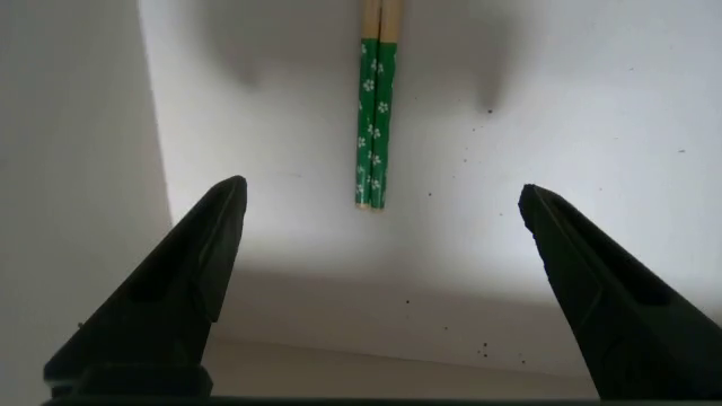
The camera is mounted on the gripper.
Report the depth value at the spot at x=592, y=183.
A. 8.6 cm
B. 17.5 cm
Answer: B
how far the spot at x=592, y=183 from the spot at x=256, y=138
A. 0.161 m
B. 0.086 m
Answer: A
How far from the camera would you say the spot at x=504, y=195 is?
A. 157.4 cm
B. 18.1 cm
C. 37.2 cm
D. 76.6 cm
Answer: B
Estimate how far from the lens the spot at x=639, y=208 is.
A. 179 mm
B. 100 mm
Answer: A
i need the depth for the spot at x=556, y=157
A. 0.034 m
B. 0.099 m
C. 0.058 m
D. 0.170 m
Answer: D
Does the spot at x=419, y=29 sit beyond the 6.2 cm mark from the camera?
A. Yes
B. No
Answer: A
